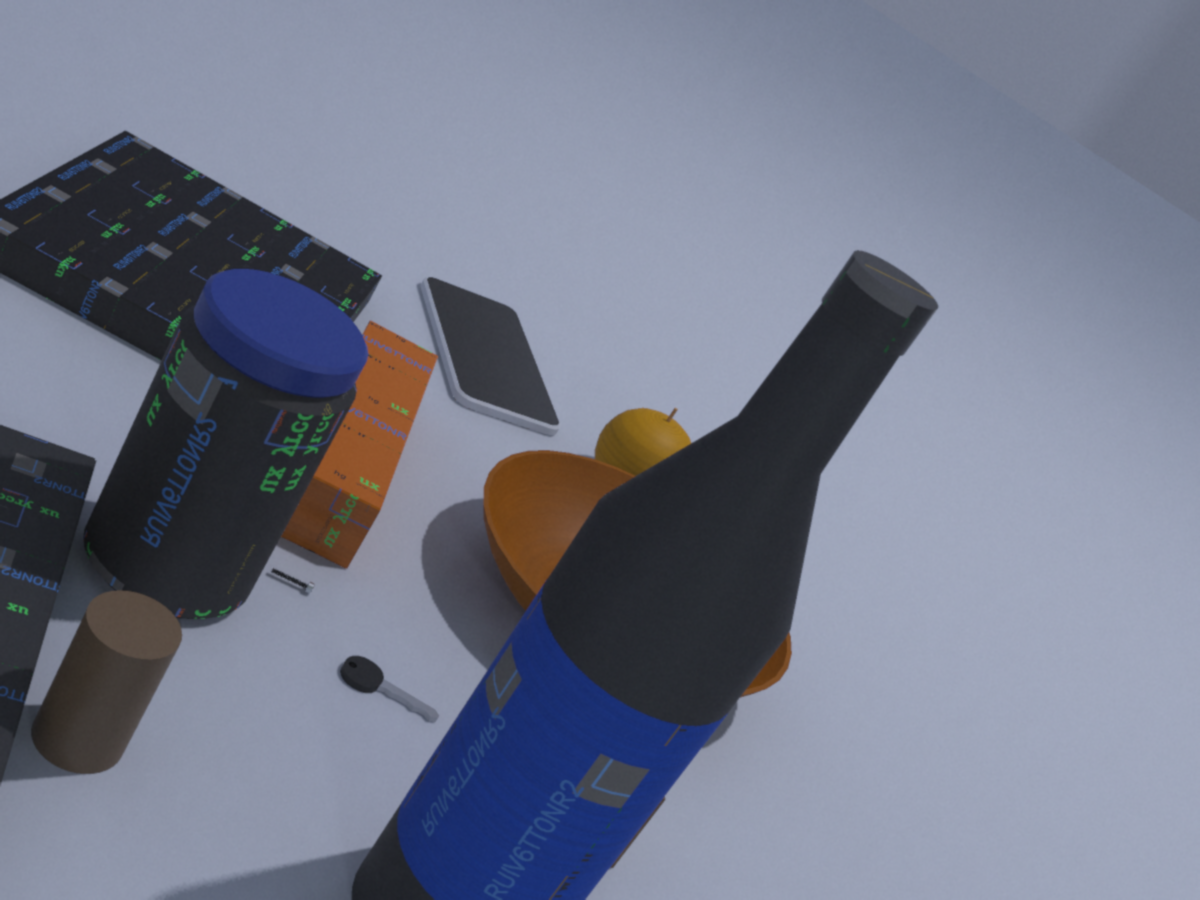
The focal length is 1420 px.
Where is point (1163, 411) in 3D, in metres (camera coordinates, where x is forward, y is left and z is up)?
(1.987, -0.786, 0.054)

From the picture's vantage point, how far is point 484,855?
48.3 cm

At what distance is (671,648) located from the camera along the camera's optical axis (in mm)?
439

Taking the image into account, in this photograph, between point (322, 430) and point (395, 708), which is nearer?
point (322, 430)

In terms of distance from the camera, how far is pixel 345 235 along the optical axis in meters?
1.020

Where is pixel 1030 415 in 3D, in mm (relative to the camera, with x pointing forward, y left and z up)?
(1599, -483, 39)

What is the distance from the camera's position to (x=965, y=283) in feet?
6.536

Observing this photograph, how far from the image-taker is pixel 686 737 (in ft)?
1.516

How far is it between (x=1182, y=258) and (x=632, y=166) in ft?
8.175

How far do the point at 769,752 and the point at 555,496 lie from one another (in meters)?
0.188

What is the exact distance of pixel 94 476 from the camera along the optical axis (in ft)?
2.144

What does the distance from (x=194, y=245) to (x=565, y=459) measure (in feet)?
0.827

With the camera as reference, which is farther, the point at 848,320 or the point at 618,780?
the point at 618,780

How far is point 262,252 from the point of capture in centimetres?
87.5

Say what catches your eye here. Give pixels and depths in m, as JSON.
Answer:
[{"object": "key", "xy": [374, 680], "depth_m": 0.634}, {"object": "cylinder", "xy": [105, 682], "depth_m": 0.492}]

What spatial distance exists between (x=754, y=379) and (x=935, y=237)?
40.66 inches

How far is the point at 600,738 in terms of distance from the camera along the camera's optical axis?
456mm
